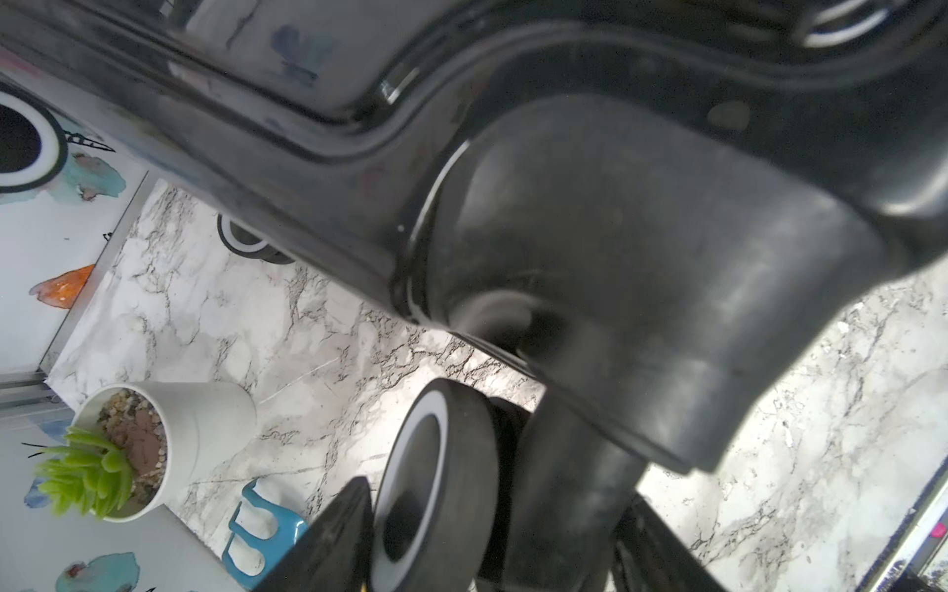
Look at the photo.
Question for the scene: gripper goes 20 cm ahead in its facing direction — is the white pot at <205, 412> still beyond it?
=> No
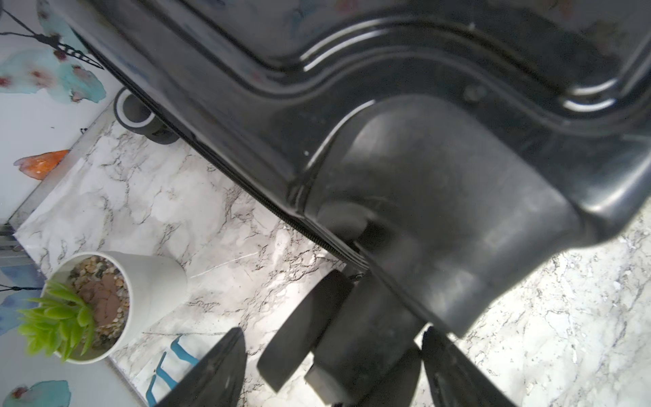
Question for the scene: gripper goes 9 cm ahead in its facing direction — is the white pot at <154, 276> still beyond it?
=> Yes
